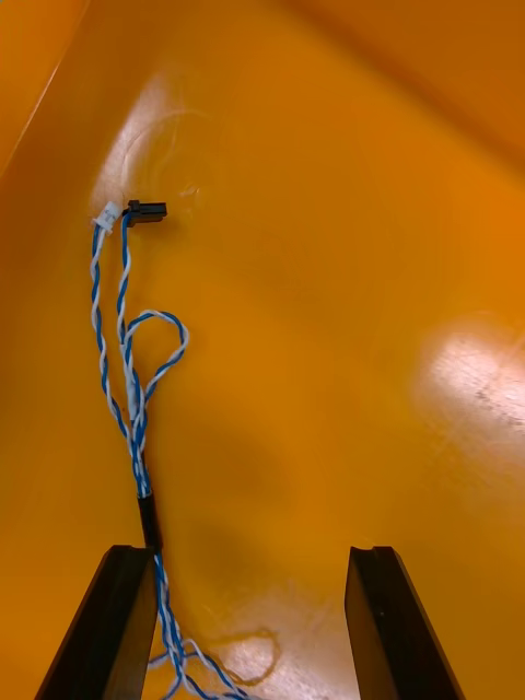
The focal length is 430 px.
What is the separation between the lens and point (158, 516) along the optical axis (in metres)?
0.14

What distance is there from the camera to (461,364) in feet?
0.43

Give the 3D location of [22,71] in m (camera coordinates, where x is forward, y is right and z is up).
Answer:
(0.109, -0.059, 0.071)

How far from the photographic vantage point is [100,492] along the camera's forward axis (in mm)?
137

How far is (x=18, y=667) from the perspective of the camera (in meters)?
0.15

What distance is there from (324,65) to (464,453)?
0.398 ft

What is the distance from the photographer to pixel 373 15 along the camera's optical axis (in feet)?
0.34

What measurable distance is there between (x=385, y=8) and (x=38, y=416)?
5.67 inches

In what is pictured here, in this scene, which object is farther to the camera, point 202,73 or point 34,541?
point 34,541

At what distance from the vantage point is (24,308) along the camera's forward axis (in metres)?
0.13

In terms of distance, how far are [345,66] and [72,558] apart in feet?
0.56

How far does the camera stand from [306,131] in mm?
120

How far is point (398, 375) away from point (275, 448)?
44 mm

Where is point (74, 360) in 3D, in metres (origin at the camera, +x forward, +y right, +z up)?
(0.130, -0.054, -0.003)

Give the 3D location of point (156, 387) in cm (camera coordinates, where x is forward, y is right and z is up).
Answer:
(13.2, -2.9, -1.2)

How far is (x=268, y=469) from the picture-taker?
0.14 metres

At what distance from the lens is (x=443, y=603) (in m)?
0.14

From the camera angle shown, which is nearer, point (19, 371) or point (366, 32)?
point (366, 32)

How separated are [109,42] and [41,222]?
53 mm

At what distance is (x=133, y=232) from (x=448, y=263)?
3.63 inches
